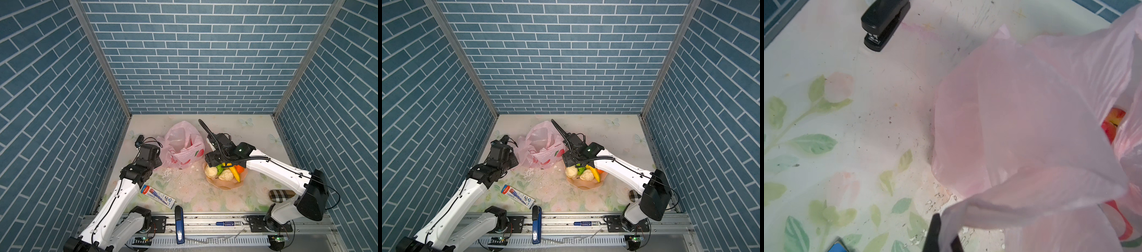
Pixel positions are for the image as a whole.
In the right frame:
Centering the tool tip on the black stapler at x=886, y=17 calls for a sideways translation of 7.6 cm to the left.
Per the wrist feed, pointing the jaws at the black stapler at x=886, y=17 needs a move up.
